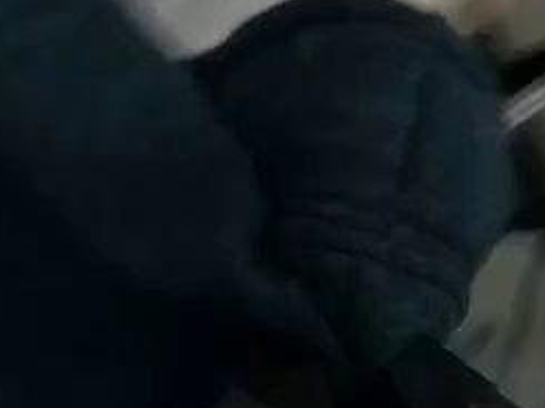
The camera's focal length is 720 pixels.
Report the depth value at the surface at column 237, row 162. Roughly is fine.
11 cm.

From the camera, how far is the surface at column 497, row 3? Roughly is fine.
74 cm.

the depth at the navy garment at pixel column 131, row 221? Roughly is fine.
11 cm.

Camera-to-surface at column 168, row 29 range? Roughly is fine.
41 cm.

If you measured from the camera, how much farther would the surface at column 376, row 80 be than the surface at column 389, row 371? Roughly is fine.
3 cm.

Find the real distance, not the image one, between the navy garment at pixel column 131, row 221 and the surface at column 389, row 371. Roughly is fine.
5 cm.

Camera-to-surface at column 429, row 129 range? Roughly is fine.
11 cm.

How far off is the surface at column 272, row 113 from whoever took this picture? Roughly is fine.
11 cm.

